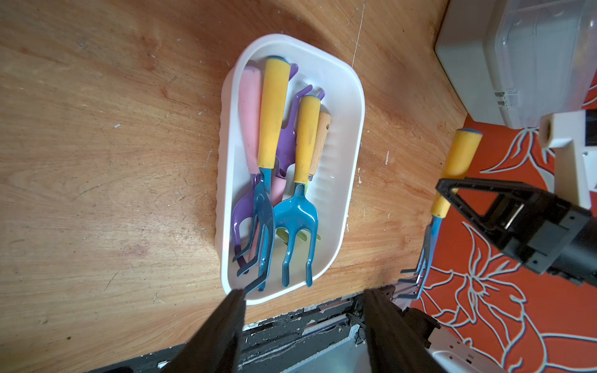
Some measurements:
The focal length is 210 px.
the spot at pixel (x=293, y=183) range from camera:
0.264 m
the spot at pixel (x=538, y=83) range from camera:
0.405 m
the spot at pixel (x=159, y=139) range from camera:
0.190 m
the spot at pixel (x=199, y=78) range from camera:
0.198 m
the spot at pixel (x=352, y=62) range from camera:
0.311 m
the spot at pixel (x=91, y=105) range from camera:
0.159 m
